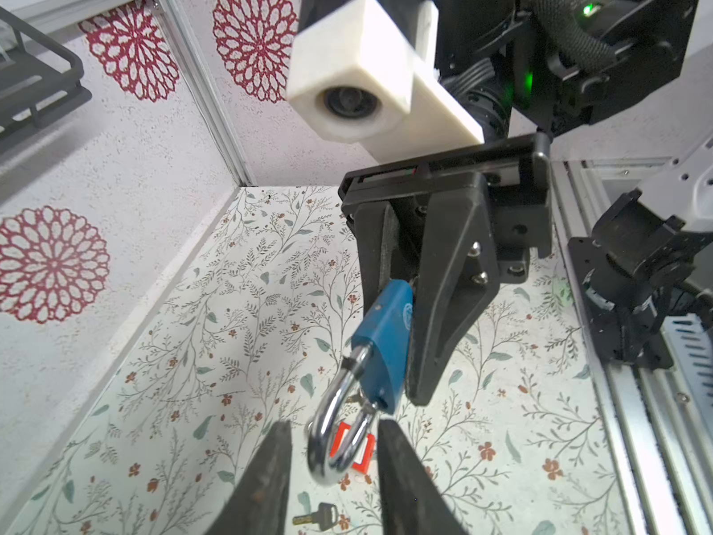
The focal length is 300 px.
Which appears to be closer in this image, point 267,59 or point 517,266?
point 517,266

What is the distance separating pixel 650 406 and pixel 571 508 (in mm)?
148

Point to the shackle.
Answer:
(336, 402)

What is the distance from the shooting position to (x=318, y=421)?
93mm

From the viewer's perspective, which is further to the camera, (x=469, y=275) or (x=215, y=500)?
(x=215, y=500)

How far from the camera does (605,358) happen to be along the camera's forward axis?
39.7 centimetres

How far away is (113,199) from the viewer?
518 mm

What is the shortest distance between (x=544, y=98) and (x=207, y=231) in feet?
2.285

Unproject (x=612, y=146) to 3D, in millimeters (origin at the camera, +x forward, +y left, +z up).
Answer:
(613, -487, 216)

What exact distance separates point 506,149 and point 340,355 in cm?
37.6

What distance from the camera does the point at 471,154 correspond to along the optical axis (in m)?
0.138

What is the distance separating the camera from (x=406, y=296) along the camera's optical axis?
0.412 feet

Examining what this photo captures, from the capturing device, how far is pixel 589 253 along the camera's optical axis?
493mm

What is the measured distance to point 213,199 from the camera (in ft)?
2.498

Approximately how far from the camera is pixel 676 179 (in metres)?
0.321

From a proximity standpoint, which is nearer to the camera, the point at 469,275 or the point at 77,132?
the point at 469,275

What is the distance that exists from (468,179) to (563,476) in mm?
360

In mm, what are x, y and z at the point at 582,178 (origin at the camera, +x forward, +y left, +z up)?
(609, -429, 161)
